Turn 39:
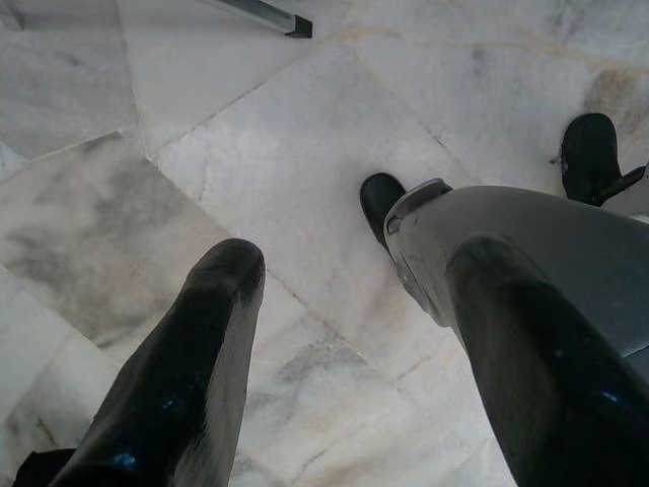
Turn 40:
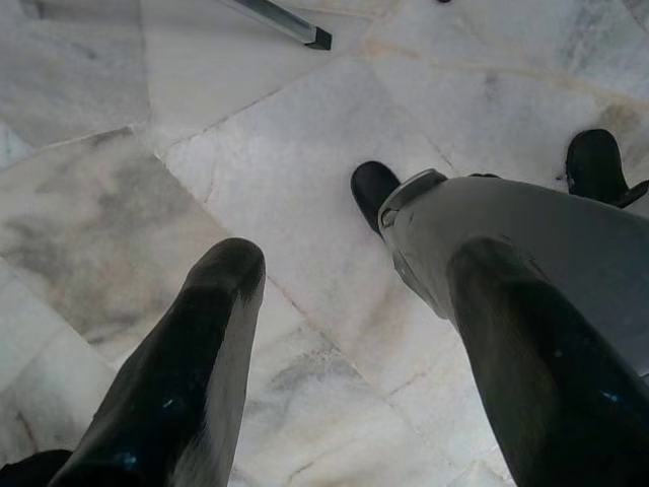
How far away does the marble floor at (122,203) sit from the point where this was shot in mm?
598

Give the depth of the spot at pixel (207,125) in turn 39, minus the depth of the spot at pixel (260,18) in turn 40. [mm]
105

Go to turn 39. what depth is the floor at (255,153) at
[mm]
583

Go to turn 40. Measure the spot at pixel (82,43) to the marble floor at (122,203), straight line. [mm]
227

